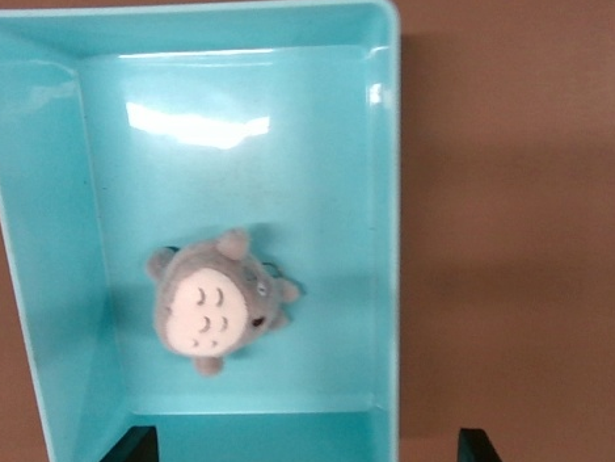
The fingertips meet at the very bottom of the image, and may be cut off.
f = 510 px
What's the distance to the blue container at (147, 127) from the camera position? 38.7 centimeters
Relative to the gripper's current aim, how far over and up or down is the small grey plush toy at (218, 302)? left: 7.4 centimeters, up: 2.0 centimeters
Is the blue container at (147, 127) left or right of the gripper, and by how much? left: 13.7 centimeters
How far forward, along the gripper's axis, is the small grey plush toy at (218, 302) from the tips of the jaws? 18.8 centimeters
The blue container at (147, 127): how far above or below the gripper axis, as the wrist camera sees it? up: 14.7 centimeters
